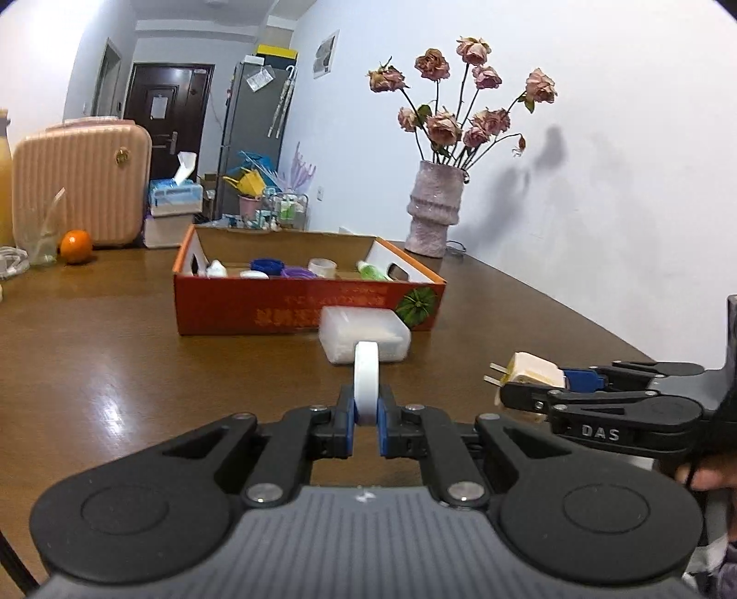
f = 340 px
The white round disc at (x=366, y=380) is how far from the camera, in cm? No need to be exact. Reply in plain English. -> The white round disc at (x=366, y=380) is at a depth of 12 cm.
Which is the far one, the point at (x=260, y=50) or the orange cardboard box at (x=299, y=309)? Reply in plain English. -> In terms of distance to the camera, between the point at (x=260, y=50) and the orange cardboard box at (x=299, y=309) the larger belongs to the point at (x=260, y=50).
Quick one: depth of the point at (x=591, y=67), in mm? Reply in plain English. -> Measured from the camera, the point at (x=591, y=67) is 553 mm away.
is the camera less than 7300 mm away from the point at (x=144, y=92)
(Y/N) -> Y
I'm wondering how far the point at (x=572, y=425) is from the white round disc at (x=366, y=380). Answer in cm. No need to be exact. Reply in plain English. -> The direct distance between the white round disc at (x=366, y=380) and the point at (x=572, y=425) works out to 12 cm.
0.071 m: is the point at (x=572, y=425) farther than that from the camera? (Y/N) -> Y
